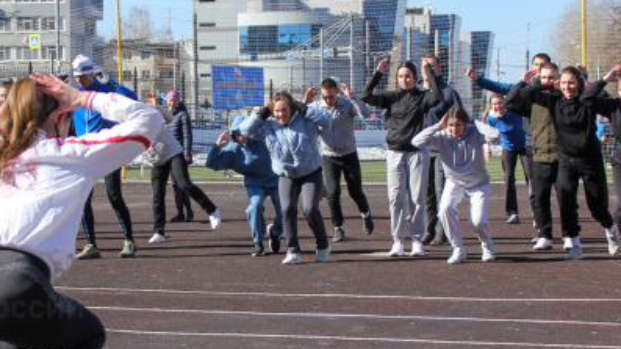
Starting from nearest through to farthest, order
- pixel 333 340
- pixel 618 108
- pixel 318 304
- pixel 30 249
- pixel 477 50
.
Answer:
1. pixel 30 249
2. pixel 333 340
3. pixel 318 304
4. pixel 618 108
5. pixel 477 50

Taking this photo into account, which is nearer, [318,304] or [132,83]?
[318,304]

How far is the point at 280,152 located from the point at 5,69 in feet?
102

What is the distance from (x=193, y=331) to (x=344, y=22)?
4104 cm

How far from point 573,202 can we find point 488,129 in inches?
105

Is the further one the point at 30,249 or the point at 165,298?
the point at 165,298

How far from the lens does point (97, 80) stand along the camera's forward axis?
40.0 ft

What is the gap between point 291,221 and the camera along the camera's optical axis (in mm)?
12186

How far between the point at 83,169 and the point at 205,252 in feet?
29.6

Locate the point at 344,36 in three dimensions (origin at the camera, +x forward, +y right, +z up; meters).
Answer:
(44.17, 1.29, 5.20)

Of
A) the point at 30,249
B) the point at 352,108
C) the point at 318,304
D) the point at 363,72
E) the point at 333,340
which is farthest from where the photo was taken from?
the point at 363,72

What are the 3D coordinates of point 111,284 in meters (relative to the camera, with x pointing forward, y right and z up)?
(10.83, -1.87, -1.03)

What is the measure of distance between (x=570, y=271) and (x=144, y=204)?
11.4 m

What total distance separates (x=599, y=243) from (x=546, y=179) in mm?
1746

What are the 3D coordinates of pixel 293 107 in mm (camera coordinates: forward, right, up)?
(11948, -178, 690)

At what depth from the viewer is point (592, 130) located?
39.0 feet

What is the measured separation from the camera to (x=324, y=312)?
9.13 m

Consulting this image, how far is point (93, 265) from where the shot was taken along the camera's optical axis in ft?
40.4

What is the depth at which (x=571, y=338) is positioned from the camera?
794 cm

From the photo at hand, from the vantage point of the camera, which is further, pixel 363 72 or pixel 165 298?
pixel 363 72

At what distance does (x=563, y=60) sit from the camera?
47455 millimetres

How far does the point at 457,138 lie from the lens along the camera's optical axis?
12.2m

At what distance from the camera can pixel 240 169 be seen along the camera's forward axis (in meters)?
12.9
